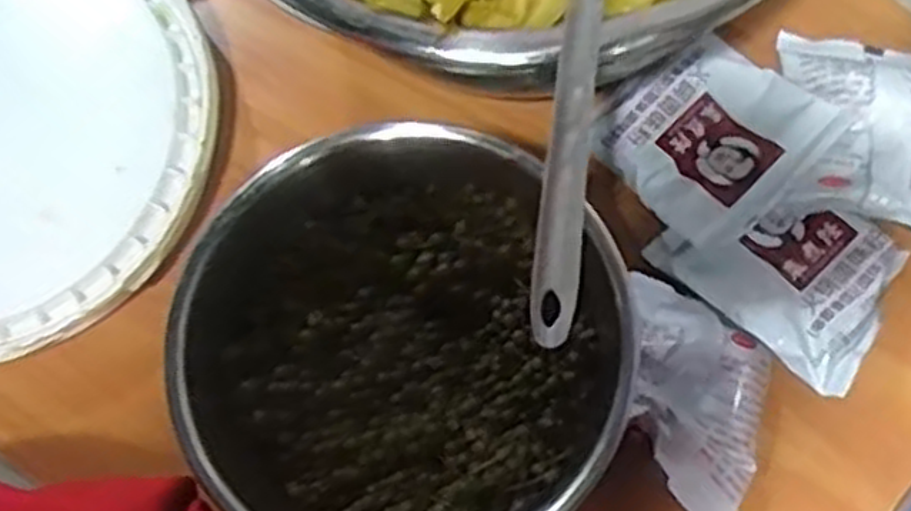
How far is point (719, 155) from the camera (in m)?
0.39
